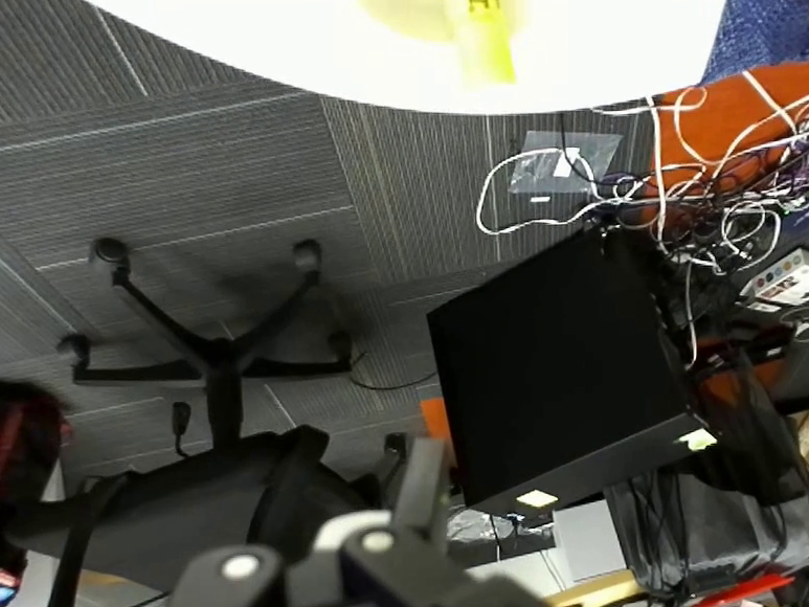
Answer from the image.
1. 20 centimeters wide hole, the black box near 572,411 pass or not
Nope
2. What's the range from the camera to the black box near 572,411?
162.6 centimeters
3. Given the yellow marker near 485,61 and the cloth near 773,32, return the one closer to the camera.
The yellow marker
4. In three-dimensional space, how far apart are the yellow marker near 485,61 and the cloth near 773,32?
20.5 centimeters
